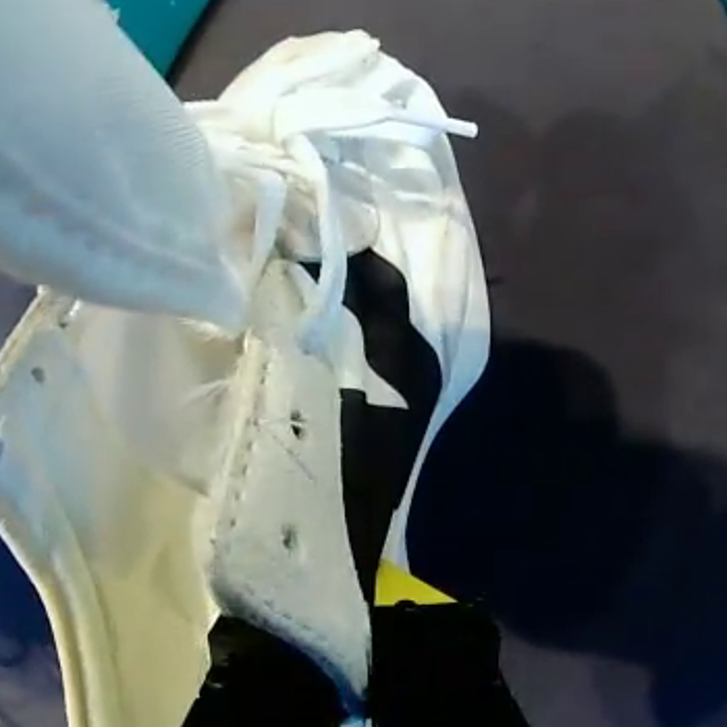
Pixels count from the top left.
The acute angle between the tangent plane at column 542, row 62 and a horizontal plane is 0°.
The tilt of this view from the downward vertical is 15°.
